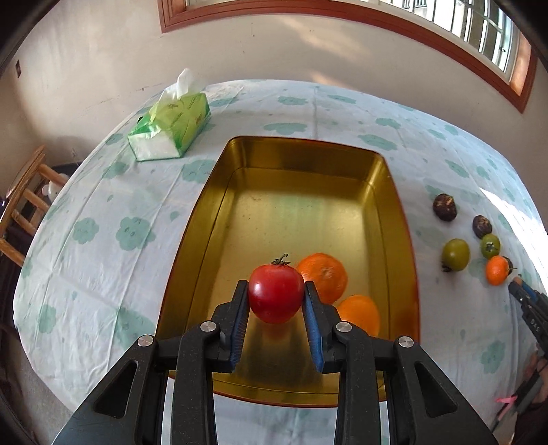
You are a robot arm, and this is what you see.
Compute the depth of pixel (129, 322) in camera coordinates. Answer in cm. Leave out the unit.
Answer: 15.4
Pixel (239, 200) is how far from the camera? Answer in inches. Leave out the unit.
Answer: 9.0
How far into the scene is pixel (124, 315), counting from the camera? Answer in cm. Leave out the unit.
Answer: 15.7
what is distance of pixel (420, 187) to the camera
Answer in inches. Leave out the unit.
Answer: 9.7
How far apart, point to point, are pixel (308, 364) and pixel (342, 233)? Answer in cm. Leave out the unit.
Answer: 12.9
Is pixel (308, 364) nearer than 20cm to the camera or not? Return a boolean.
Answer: true
